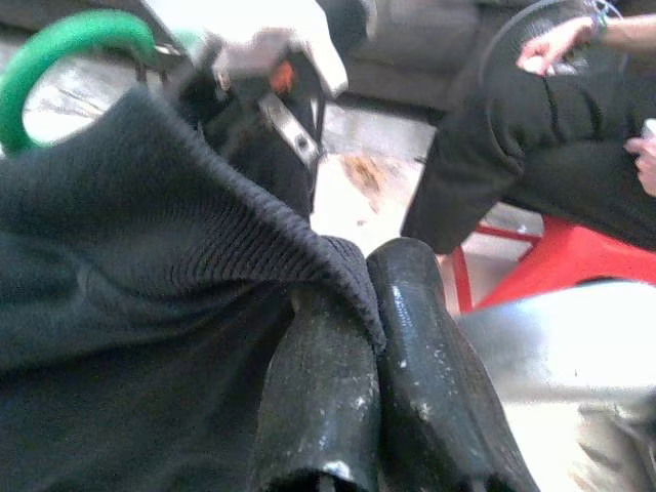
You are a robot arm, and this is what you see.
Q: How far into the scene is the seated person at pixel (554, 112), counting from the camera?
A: It's 58 cm away.
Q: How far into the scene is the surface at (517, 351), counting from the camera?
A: It's 29 cm away.
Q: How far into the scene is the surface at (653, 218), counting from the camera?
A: It's 60 cm away.
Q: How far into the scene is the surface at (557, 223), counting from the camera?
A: It's 70 cm away.
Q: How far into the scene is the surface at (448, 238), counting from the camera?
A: It's 71 cm away.
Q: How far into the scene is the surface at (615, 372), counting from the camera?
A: It's 27 cm away.
